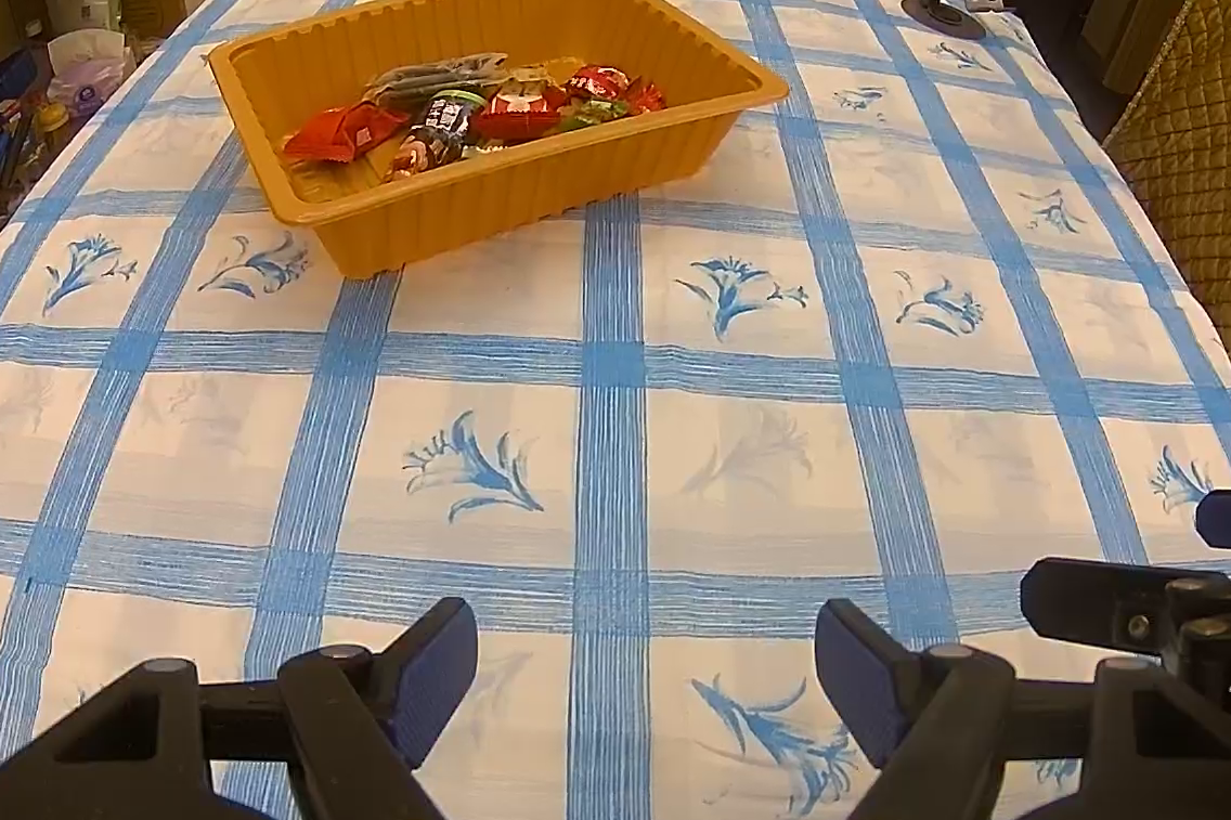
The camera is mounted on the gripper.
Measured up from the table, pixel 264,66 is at 47mm.
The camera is 268mm above the table.
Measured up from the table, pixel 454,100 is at 24mm.
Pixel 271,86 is 34mm above the table.
